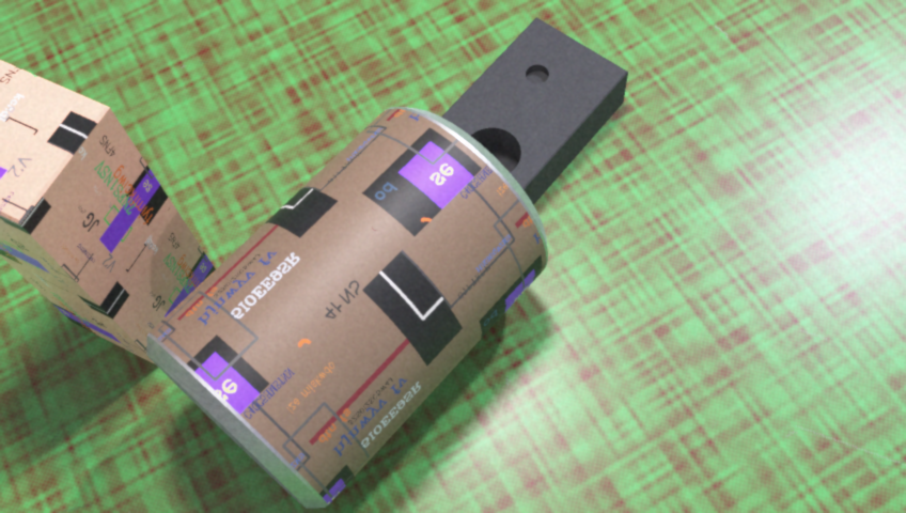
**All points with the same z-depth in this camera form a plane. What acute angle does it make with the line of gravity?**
64 degrees.

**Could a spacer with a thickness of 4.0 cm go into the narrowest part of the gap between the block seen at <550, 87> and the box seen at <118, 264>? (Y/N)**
Y.

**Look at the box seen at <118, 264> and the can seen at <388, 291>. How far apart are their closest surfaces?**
1.4 cm.

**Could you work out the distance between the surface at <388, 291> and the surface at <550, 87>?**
12.4 cm.

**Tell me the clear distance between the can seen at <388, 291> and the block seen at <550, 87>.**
0.5 cm.

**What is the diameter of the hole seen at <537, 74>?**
0.9 cm.

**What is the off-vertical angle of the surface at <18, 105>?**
90 degrees.

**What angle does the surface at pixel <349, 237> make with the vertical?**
90 degrees.

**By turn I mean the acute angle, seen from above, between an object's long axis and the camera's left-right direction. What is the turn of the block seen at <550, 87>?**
50 degrees.

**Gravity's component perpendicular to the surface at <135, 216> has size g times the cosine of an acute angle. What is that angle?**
90 degrees.

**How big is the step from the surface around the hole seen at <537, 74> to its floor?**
0.4 cm.

